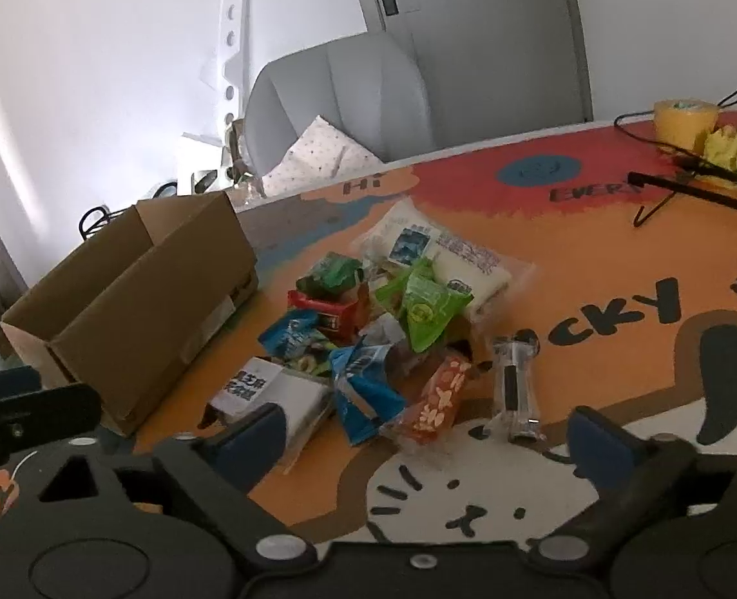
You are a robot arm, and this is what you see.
I want to know how far the spot at (355, 78) is from the camera. Report lengths in inches. -> I'd estimate 43.8 in.
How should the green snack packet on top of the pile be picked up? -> Grip it gently by its edge and lift it straight up so that the contents are not crushed.
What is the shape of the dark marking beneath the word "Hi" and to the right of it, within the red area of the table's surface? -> A bluish oval
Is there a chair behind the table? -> Yes, a grey chair stands behind the table.
camera to the spot at (187, 94) distance pls
Report lengths in inches. -> 75.7 in from the camera.
Where along the depth axis is the spot at (452, 339), counting from the camera? Report lengths in inches. -> 11.8 in from the camera.
